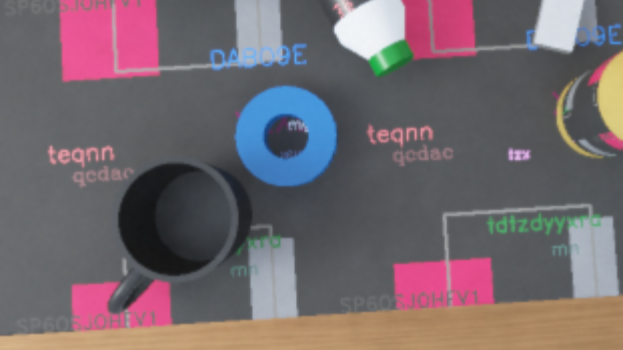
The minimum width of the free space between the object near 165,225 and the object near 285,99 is 1.2cm.
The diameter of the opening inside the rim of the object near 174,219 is 7.1cm.
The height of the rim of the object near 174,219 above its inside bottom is 6.4cm.
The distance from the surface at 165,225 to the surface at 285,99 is 12.6cm.
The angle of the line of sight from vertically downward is 6°.
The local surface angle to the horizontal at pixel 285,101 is 0°.
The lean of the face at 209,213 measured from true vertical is 90°.
